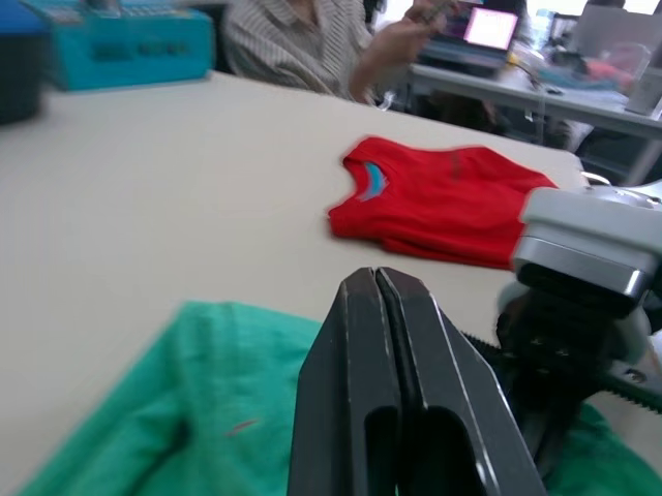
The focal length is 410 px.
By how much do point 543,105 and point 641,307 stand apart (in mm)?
1075

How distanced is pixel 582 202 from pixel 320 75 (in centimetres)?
83.3

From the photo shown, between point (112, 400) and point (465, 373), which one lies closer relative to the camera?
point (465, 373)

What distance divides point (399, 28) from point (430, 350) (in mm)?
940

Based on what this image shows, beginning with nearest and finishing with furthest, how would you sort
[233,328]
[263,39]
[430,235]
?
[233,328]
[430,235]
[263,39]

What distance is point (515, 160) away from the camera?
0.58m

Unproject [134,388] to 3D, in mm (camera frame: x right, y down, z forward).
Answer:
(-82, 59, 168)

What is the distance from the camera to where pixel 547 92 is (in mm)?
1089

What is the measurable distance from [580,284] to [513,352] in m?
0.04

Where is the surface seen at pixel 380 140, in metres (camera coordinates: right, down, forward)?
(0.059, -0.128, 0.487)

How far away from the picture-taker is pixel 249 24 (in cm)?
84.5

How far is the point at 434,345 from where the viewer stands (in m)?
0.07

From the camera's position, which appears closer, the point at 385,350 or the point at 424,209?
the point at 385,350

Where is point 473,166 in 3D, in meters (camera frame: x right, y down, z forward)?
(0.161, -0.090, 0.458)

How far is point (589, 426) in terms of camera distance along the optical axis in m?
0.18

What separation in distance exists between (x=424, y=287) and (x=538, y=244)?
0.287 feet

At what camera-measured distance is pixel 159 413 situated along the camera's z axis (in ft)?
0.52

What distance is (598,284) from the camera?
13.4 centimetres

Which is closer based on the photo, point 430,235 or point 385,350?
point 385,350

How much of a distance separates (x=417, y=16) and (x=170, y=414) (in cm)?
93.5

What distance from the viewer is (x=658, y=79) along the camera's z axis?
0.97 meters

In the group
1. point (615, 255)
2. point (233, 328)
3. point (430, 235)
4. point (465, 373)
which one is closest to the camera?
point (465, 373)

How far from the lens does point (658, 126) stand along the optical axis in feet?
3.21
